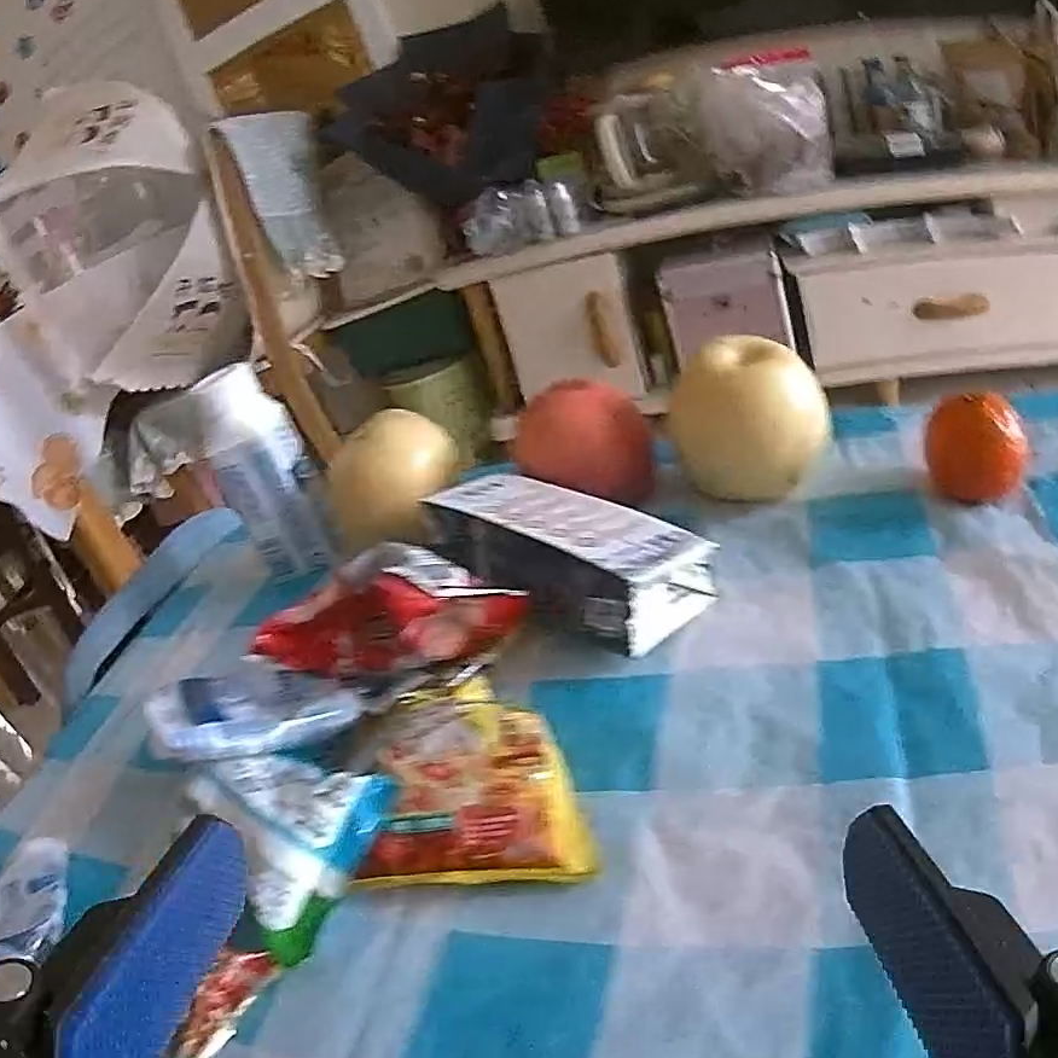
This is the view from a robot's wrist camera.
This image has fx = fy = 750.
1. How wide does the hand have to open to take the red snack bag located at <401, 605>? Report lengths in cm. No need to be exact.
5 cm
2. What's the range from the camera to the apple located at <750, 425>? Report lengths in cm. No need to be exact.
32 cm
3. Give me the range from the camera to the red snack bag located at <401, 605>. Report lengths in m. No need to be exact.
0.26 m
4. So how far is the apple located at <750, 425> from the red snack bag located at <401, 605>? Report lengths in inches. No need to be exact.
7 in
